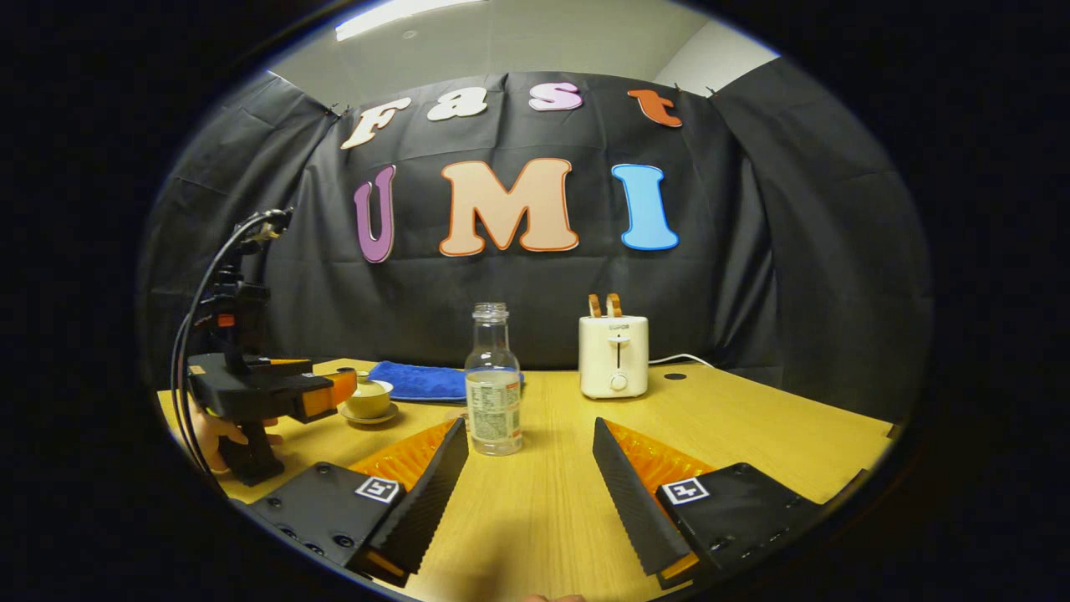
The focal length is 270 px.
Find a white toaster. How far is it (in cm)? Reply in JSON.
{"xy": [613, 355], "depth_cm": 42.8}
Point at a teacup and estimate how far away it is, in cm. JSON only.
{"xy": [368, 400], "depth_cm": 29.1}
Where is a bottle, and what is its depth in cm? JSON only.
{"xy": [493, 385], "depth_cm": 25.7}
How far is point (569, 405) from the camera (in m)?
0.427
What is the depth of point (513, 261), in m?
0.661
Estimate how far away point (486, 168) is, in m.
0.646
